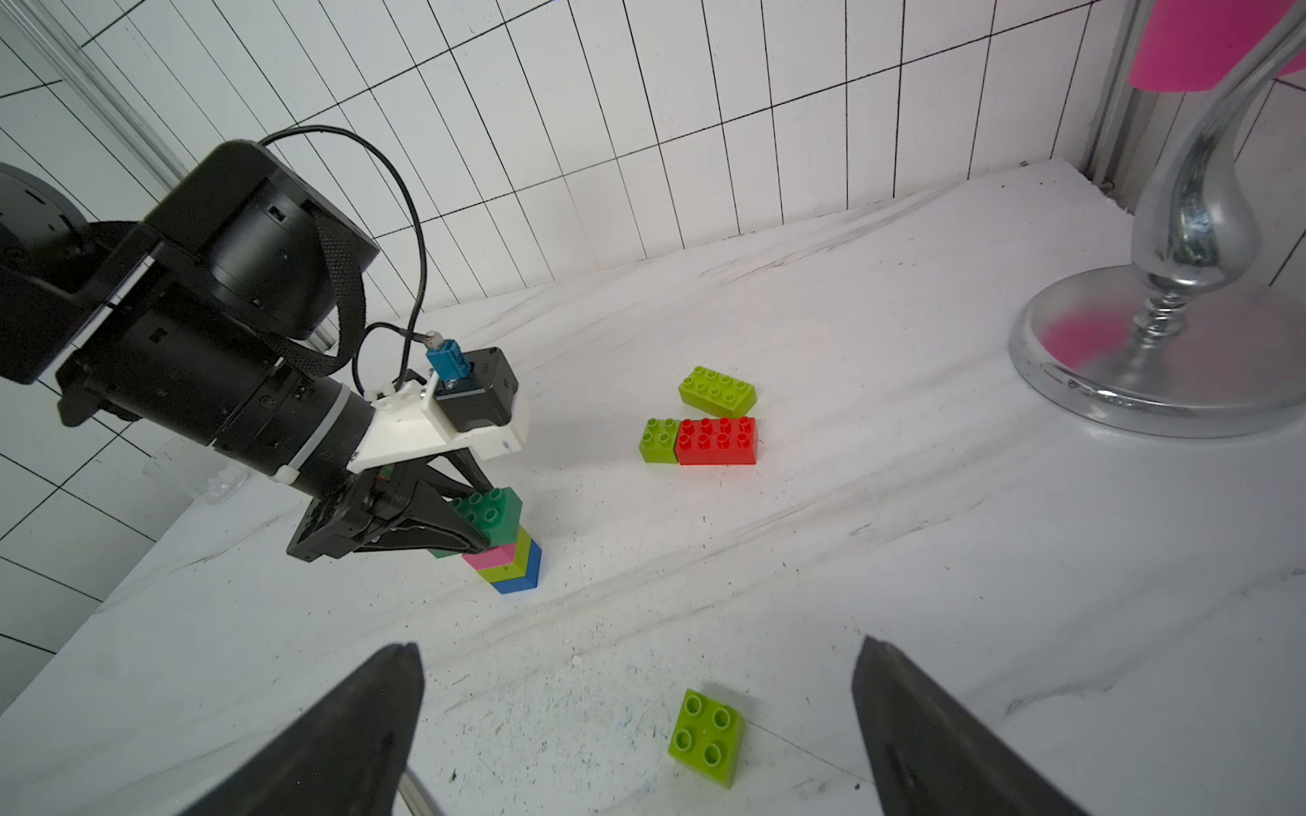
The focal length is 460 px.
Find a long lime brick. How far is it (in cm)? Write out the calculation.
Position in the image: (716, 389)
Opposite edges: (682, 382), (752, 407)
Apparent span = sqrt((752 - 682)**2 + (407 - 382)**2) = 74 px
True span ~ 6.8 cm
Distance from the camera = focal length * true span / apparent span = 460 * 6.8 / 74 = 42.3 cm
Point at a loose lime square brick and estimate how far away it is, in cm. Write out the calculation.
Position in the image: (707, 734)
Opposite edges: (674, 727), (741, 750)
Apparent span = sqrt((741 - 674)**2 + (750 - 727)**2) = 71 px
True span ~ 3.5 cm
Distance from the camera = focal length * true span / apparent span = 460 * 3.5 / 71 = 22.7 cm
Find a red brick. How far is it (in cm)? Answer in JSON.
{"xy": [714, 442], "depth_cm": 37.4}
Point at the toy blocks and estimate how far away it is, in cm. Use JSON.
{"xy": [510, 559], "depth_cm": 32.7}
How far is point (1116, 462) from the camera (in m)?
0.28
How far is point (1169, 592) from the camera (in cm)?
23.6
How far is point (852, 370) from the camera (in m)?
0.40
